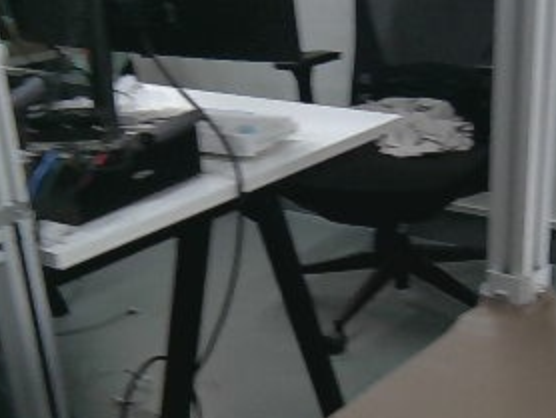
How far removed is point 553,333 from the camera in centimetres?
66.1

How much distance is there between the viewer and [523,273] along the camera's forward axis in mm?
695

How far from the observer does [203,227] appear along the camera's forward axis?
1183mm

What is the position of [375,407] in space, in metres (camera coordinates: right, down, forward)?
(0.061, 0.127, 0.585)

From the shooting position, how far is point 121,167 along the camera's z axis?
109.2 centimetres

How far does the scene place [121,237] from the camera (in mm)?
1060

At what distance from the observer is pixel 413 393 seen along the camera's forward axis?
59.8 cm

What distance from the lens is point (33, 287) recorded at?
1.026 metres

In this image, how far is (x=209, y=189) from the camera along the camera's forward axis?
1.143 m

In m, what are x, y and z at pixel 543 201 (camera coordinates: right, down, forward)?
(0.198, -0.007, 0.686)

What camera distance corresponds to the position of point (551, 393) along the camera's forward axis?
0.570 metres
